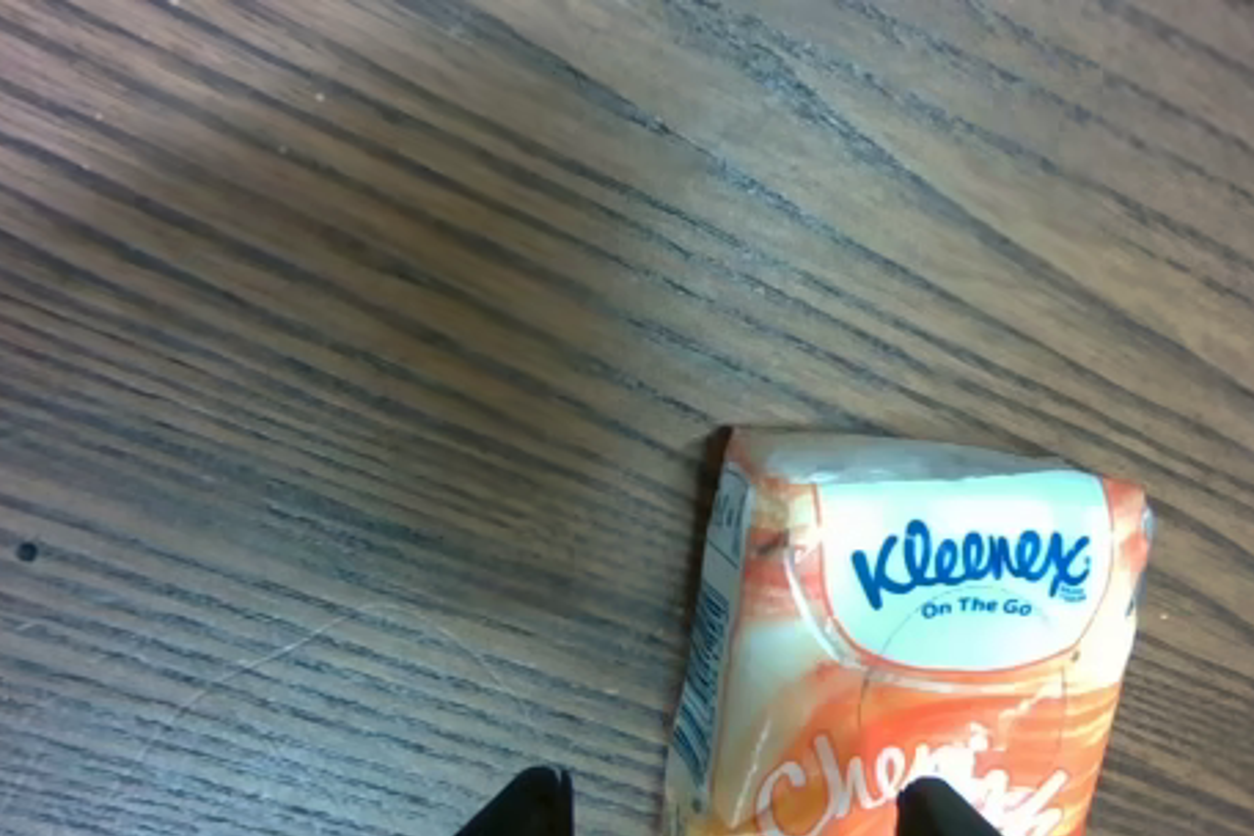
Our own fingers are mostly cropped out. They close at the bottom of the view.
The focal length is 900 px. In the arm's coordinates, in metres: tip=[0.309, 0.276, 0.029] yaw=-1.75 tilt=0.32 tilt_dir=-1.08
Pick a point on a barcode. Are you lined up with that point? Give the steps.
Barcode: at (691, 738)
Where the gripper would land: (700, 724)
Error right in the picture ≈ 0.000 m
Error up in the picture ≈ -0.004 m
Picture right, in the arm's axes = (cos(yaw), sin(yaw)) = (cos(-1.75), sin(-1.75)) = (-0.178, -0.984)
Picture up, in the arm's axes = (-sin(yaw), cos(yaw)) = (0.984, -0.178)
Move = error right × picture right + error up × picture up = 0.000 × (-0.178, -0.984) + (-0.004) × (0.984, -0.178) = (-0.004, 0.001) m
New position = tip + move = (0.309, 0.276) + (-0.004, 0.001) = (0.305, 0.277) m
Distance to move = √((-0.004)² + 0.001²) = 0.004 m
Lined up (within 0.02 m)? 0.004 < 0.02, so yes
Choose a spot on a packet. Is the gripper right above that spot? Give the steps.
Packet: at (911, 636)
Where the gripper would land: (700, 724)
Error right in the picture ≈ 0.025 m
Error up in the picture ≈ 0.014 m
Picture right, in the arm's axes = (cos(yaw), sin(yaw)) = (cos(-1.75), sin(-1.75)) = (-0.178, -0.984)
Picture up, in the arm's axes = (-sin(yaw), cos(yaw)) = (0.984, -0.178)
Move = error right × picture right + error up × picture up = 0.025 × (-0.178, -0.984) + 0.014 × (0.984, -0.178) = (0.009, -0.027) m
New position = tip + move = (0.309, 0.276) + (0.009, -0.027) = (0.318, 0.249) m
Distance to move = √(0.009² + (-0.027)²) = 0.028 m
Lined up (within 0.02 m)? 0.028 ≥ 0.02, so no
